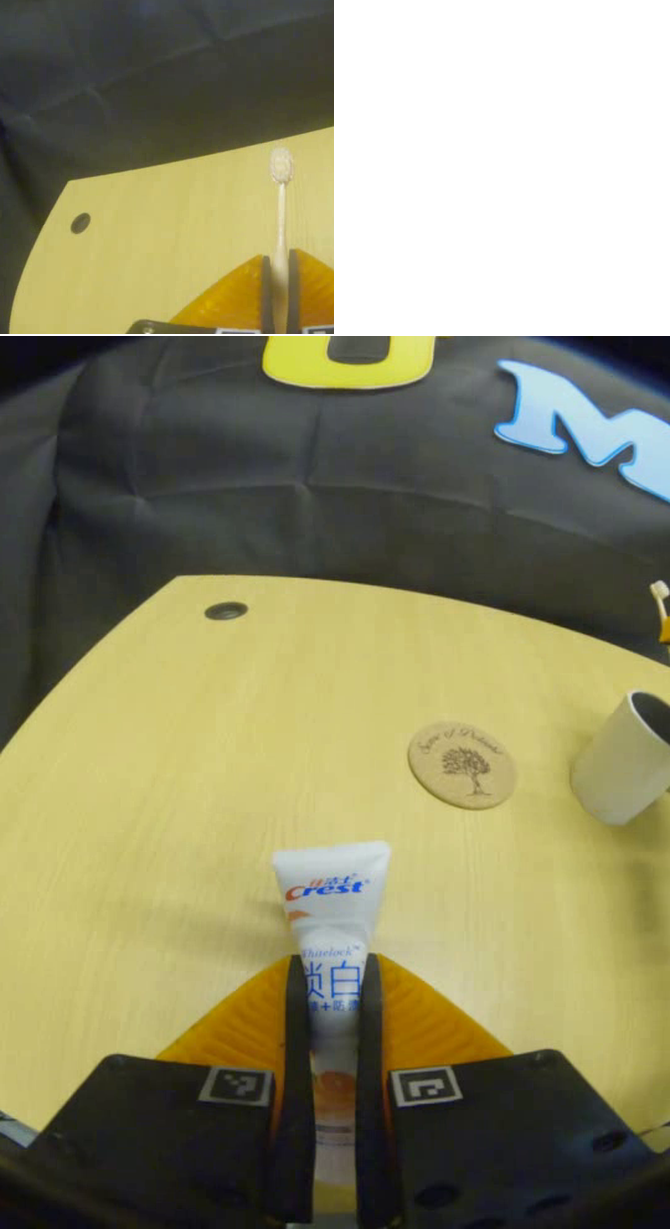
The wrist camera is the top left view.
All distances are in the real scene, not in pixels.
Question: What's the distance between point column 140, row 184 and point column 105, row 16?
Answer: 35.9 centimetres.

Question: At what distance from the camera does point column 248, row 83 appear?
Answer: 47.5 centimetres.

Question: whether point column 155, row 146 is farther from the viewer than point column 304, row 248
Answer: Yes.

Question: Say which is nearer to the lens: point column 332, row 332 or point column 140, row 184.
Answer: Point column 332, row 332.

